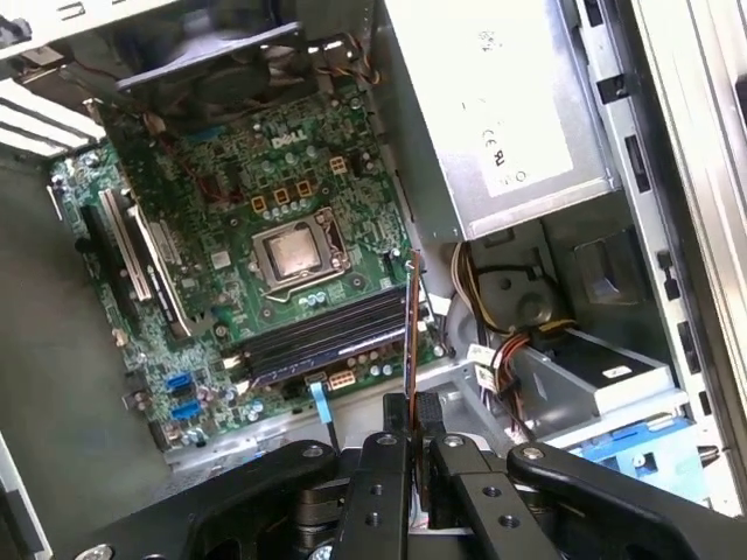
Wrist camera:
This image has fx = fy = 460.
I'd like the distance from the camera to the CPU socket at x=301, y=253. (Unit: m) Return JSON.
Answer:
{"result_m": 0.357}
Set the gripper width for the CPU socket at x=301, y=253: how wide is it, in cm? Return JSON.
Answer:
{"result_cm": 5.0}
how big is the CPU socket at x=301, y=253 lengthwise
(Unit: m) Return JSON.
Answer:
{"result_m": 0.071}
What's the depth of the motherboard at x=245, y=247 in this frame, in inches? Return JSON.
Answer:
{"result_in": 14.2}
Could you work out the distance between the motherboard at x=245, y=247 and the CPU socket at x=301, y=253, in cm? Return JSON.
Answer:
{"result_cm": 4.5}
